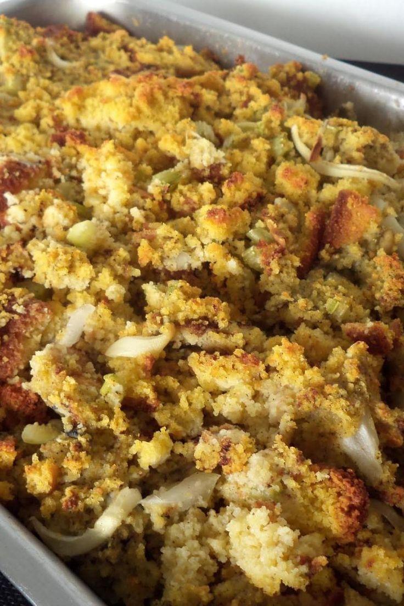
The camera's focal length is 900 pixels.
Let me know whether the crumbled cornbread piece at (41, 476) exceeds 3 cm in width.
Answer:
No
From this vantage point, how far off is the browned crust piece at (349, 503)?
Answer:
The camera is 36.1 cm from the browned crust piece at (349, 503).
